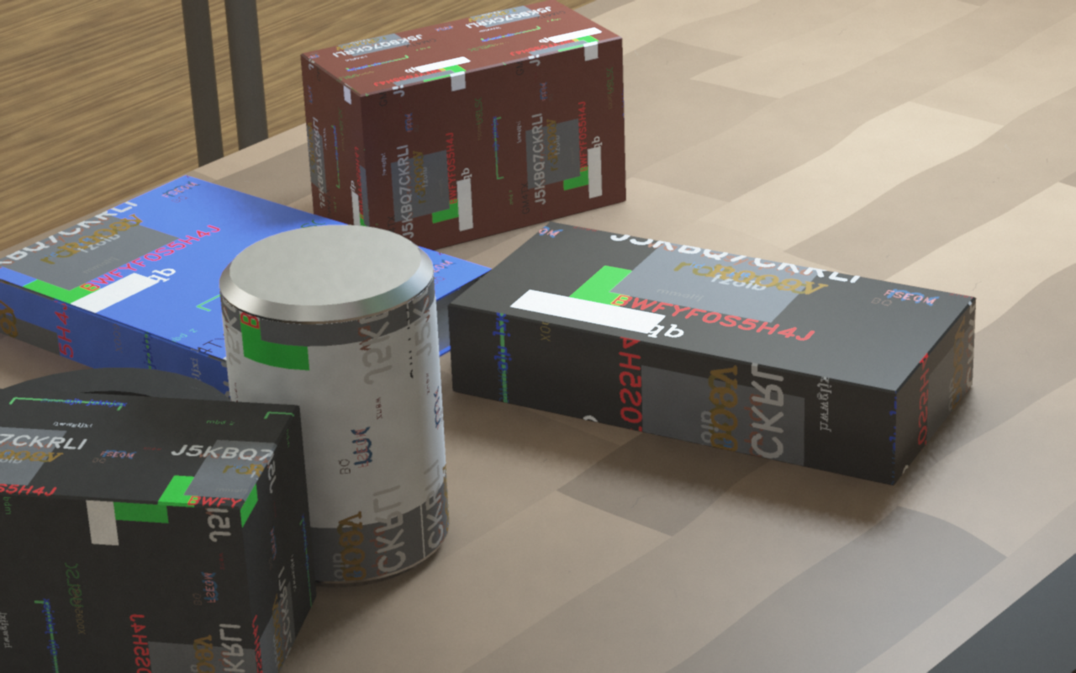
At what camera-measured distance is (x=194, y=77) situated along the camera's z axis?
2651 mm

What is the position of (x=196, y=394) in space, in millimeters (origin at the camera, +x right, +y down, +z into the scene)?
(-131, 22, 980)

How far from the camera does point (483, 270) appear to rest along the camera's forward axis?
1066 mm

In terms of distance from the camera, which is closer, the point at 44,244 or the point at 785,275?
the point at 785,275

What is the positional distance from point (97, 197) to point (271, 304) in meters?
2.047

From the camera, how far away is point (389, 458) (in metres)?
0.875

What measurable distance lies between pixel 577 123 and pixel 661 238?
65mm

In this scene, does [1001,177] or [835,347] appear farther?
[1001,177]

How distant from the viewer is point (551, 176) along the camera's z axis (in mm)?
1165

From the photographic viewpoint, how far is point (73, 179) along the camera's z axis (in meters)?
2.901

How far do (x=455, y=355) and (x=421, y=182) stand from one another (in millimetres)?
140

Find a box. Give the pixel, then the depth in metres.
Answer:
[716,349], 0.963 metres

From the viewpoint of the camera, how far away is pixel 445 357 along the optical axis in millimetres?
1053

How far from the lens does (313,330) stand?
0.847m

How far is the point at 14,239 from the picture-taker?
108.51 inches

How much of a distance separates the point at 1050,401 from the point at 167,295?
1.185ft

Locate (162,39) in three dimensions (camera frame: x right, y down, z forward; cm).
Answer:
(-48.9, -38.7, 331.8)

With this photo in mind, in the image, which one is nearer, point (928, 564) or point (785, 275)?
point (928, 564)
